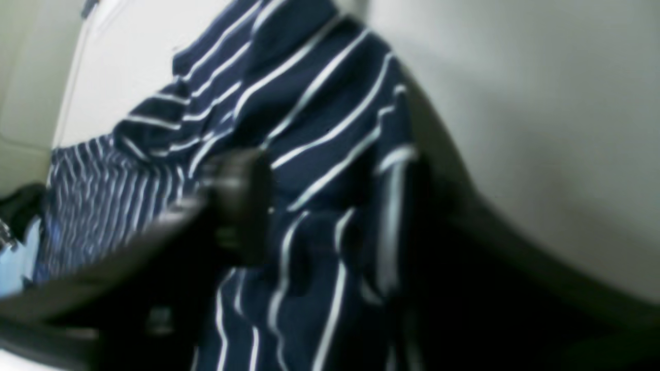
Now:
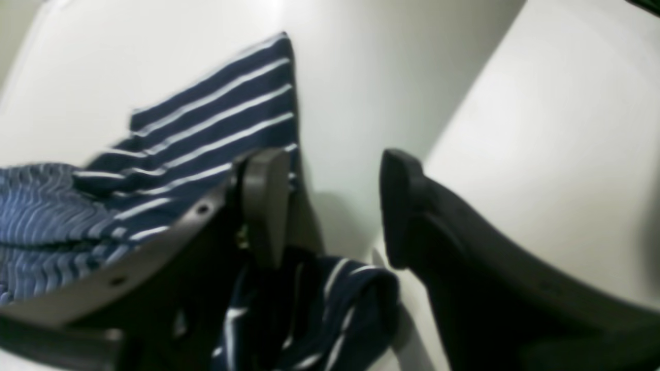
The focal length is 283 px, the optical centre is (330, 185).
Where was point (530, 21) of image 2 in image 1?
out of view
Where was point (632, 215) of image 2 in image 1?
out of view
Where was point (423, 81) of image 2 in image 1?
out of view
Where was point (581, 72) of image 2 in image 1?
out of view
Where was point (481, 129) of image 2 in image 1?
out of view
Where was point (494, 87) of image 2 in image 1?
out of view
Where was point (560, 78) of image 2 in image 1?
out of view
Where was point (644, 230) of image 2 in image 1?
out of view
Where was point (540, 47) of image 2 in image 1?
out of view
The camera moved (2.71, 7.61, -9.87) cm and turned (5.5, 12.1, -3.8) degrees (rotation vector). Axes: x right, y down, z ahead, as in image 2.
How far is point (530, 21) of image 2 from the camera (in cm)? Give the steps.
In image 1: out of view, so can't triangulate
Depth ≈ 17.6 cm
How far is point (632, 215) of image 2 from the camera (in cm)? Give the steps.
In image 1: out of view, so can't triangulate
Depth ≈ 13.5 cm
